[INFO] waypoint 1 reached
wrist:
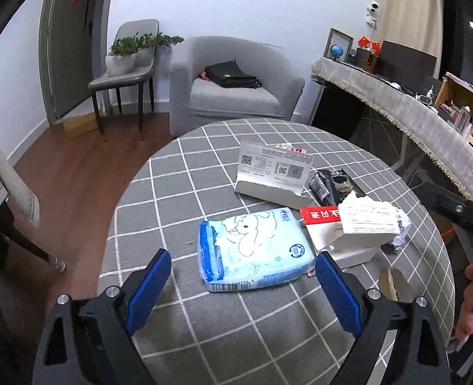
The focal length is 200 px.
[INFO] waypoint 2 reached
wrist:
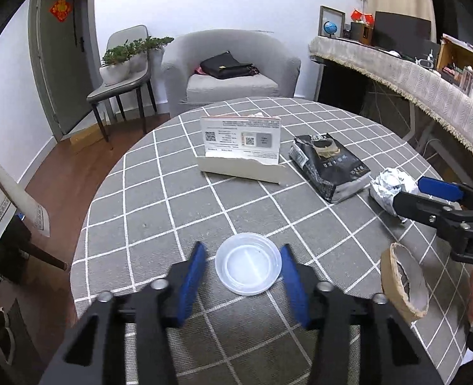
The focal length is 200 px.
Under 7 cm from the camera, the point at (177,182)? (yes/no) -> no
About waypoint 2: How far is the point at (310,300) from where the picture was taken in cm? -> 6.9
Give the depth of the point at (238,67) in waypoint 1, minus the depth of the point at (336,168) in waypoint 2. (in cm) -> 101.9
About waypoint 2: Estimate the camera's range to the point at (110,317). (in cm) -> 5.2
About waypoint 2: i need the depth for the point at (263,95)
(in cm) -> 93.2
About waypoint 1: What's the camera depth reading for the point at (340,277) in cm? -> 7.9
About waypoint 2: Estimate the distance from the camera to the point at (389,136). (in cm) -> 26.1
